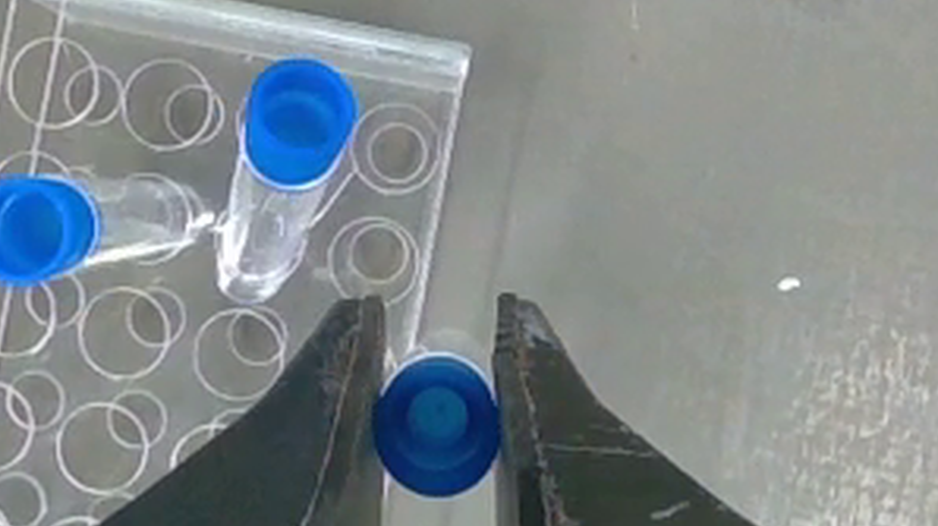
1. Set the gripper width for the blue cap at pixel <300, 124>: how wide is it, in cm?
1.3 cm
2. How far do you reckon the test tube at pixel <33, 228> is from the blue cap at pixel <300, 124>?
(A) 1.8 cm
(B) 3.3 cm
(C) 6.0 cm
B
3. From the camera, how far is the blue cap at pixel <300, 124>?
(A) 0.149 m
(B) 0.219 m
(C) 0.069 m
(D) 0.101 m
A
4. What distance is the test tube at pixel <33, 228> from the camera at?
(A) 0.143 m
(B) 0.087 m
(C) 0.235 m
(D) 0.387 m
A
